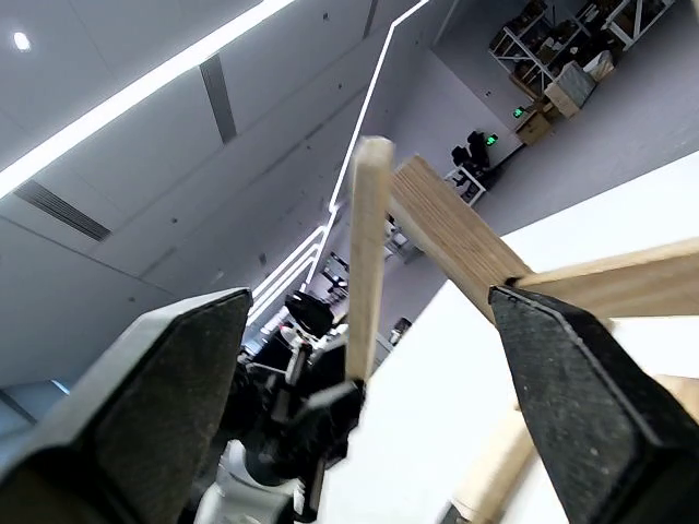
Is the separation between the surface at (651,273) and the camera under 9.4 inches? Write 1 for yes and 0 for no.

1

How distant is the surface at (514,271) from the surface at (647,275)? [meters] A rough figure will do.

0.08

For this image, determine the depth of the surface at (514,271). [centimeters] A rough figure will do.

19

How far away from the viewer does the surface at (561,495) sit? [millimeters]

67

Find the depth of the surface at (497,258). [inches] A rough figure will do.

7

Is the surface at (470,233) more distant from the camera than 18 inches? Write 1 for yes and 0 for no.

0

